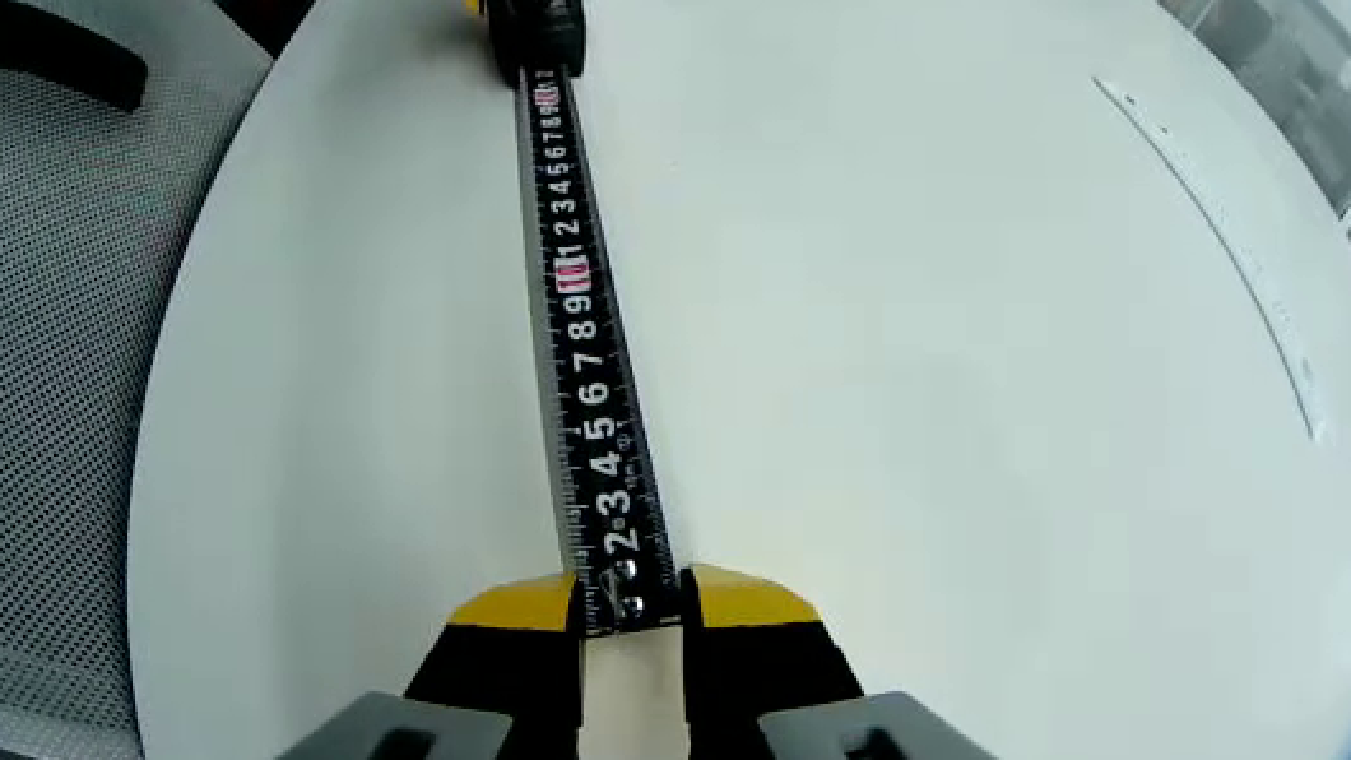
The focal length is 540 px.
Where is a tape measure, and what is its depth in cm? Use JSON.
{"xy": [613, 524], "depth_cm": 12.3}
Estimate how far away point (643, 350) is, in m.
0.165
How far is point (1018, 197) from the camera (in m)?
0.191
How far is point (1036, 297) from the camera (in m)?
0.165
